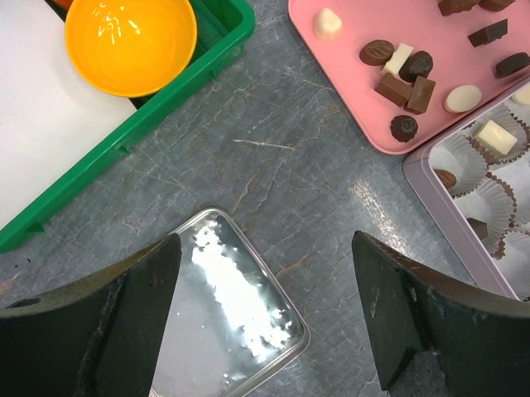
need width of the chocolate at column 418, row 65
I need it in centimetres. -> Maybe 2.7 cm.
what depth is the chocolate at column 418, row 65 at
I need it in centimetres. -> Depth: 34.4 cm.
